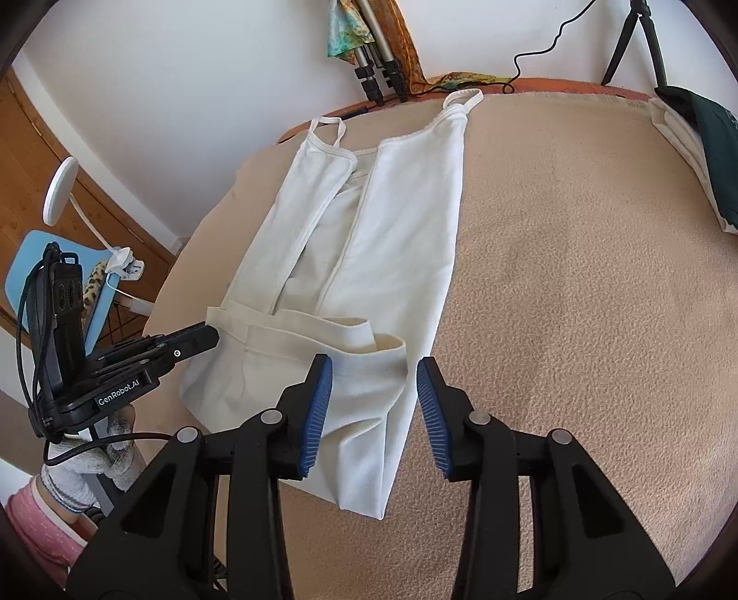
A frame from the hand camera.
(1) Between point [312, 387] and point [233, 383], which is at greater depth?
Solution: point [233, 383]
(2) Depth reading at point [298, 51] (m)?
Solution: 0.375 m
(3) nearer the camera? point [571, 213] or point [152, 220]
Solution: point [571, 213]
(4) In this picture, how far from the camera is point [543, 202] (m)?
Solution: 0.173 m
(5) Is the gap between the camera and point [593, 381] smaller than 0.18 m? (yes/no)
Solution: yes
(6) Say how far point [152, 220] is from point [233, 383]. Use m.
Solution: 1.627 m
